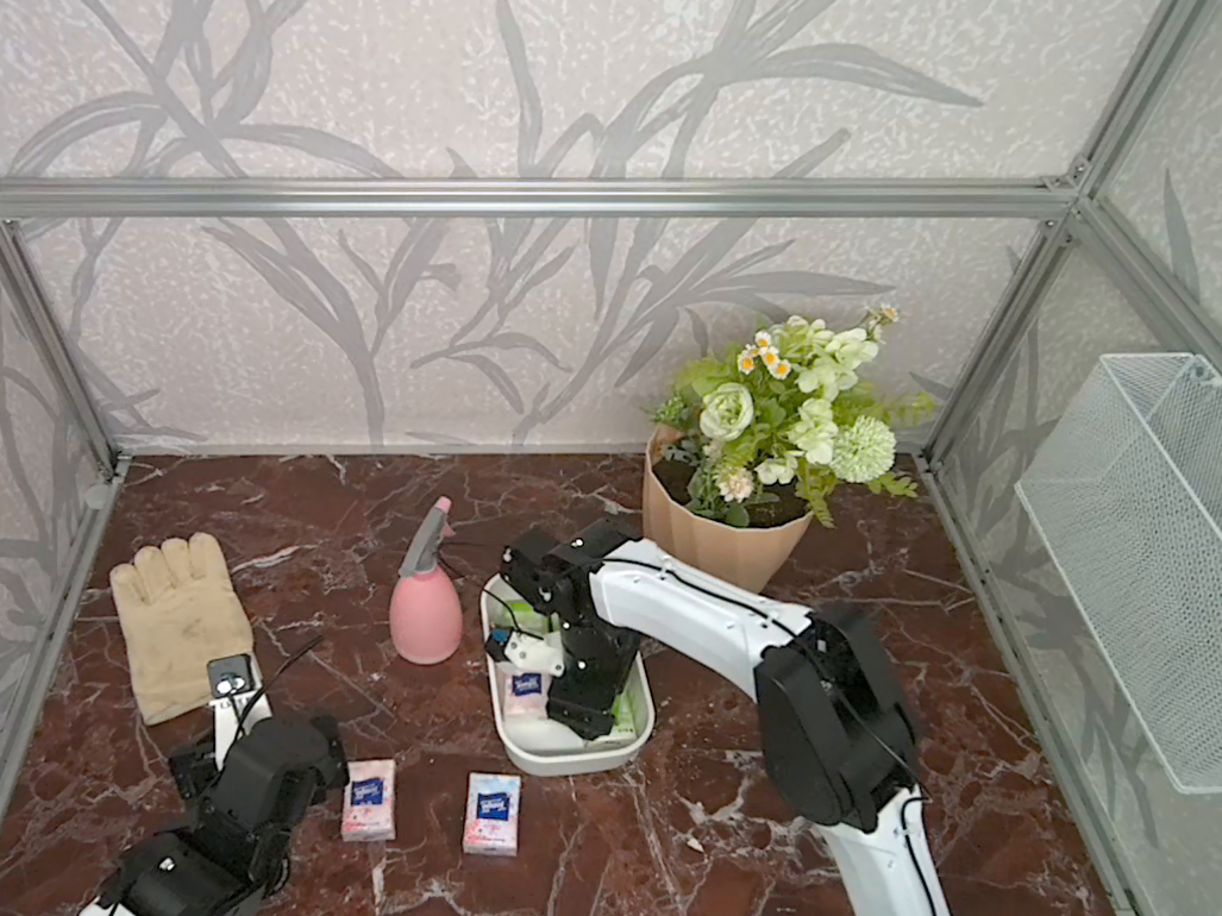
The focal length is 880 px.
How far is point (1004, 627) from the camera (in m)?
1.103
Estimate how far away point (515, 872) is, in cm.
86.5
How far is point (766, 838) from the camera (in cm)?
88.6
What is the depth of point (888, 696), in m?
0.587
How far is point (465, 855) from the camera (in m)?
0.875
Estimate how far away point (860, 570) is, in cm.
110.5
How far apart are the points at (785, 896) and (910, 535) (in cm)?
52.2
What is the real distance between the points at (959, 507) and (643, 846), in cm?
70.6
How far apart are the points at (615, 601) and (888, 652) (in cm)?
49.9
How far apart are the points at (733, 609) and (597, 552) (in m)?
0.137
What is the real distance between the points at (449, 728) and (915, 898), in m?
0.492
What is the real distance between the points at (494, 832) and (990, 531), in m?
0.792
